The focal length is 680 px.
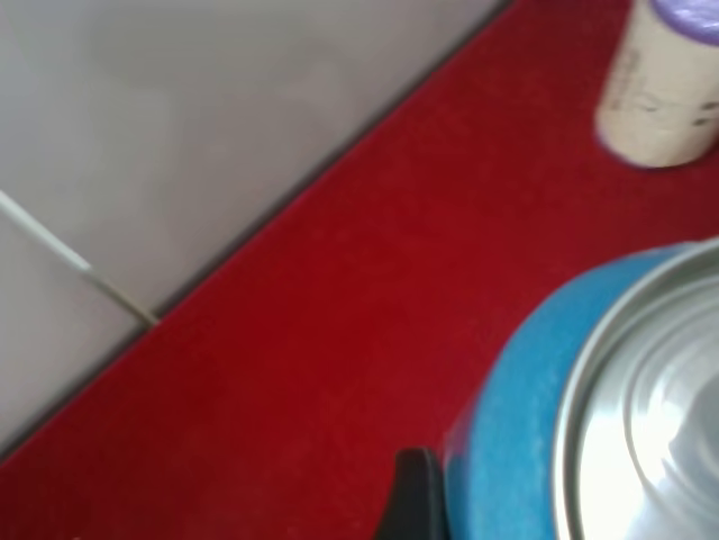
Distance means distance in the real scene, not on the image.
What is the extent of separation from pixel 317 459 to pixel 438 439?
0.200 ft

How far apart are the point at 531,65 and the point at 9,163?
293mm

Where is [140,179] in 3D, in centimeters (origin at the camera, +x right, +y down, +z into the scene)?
(-10.4, -4.4, 31.6)

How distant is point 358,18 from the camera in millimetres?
353

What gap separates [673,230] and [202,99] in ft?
0.82

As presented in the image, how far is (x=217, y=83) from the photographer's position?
312 mm

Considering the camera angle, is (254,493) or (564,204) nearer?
(254,493)

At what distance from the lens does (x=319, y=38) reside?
1.118ft

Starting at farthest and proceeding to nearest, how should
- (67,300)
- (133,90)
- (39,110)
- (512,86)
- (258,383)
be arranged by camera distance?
(512,86)
(258,383)
(67,300)
(133,90)
(39,110)

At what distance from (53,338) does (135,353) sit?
0.151 feet

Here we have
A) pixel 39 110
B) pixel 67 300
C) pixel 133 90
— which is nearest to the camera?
pixel 39 110

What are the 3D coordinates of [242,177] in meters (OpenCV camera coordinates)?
(-0.066, -0.052, 0.363)

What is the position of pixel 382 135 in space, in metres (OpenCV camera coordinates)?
(0.010, -0.083, 0.407)

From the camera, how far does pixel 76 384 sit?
371 millimetres

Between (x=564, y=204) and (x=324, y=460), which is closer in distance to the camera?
(x=324, y=460)

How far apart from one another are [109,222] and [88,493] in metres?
0.14

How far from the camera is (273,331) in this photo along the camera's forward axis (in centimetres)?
36.8

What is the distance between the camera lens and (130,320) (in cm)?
37.0

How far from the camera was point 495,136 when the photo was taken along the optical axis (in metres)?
0.40

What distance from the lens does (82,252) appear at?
319 millimetres

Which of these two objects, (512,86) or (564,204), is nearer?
(564,204)

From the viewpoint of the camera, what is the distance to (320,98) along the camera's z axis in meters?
0.37

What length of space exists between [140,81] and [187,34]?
0.03 metres
